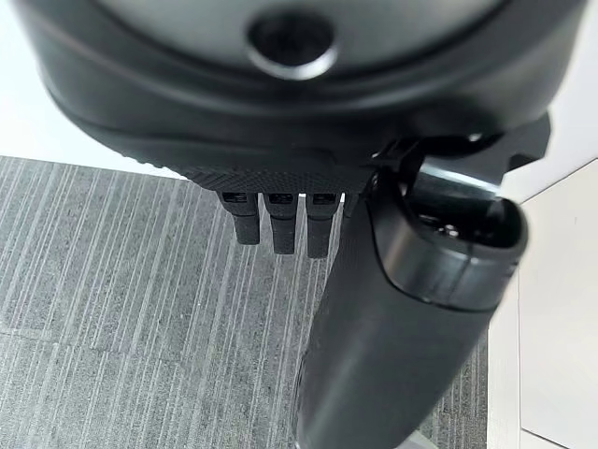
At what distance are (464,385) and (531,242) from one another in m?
0.310

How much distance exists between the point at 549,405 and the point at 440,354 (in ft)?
1.754

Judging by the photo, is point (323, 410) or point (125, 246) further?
point (125, 246)

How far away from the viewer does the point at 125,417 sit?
21.72 inches

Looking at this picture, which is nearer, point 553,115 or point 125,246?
point 553,115

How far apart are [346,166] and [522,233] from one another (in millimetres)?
39

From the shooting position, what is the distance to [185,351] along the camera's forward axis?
1.894ft

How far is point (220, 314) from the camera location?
1.952ft

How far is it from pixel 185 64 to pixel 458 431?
0.725 m

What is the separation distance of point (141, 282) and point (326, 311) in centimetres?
65.1

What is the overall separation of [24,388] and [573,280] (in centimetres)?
101.2

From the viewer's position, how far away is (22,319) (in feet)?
1.958

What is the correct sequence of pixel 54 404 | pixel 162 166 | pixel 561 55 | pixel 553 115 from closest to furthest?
pixel 561 55 < pixel 162 166 < pixel 553 115 < pixel 54 404

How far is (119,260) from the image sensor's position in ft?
2.034

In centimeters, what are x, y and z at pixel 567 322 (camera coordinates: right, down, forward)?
(37.8, 12.8, 41.6)

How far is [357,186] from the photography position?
82 millimetres

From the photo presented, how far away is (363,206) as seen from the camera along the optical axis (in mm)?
64

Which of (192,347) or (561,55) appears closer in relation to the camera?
(561,55)

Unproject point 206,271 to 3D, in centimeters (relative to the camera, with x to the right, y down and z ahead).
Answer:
(-22.9, 7.9, 61.6)

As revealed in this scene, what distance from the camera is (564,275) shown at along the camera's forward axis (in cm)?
43.3

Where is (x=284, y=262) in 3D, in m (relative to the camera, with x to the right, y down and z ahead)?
(-0.060, 0.059, 0.624)

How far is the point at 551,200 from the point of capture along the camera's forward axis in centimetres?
48.0

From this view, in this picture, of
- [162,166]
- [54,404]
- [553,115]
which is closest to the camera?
[162,166]
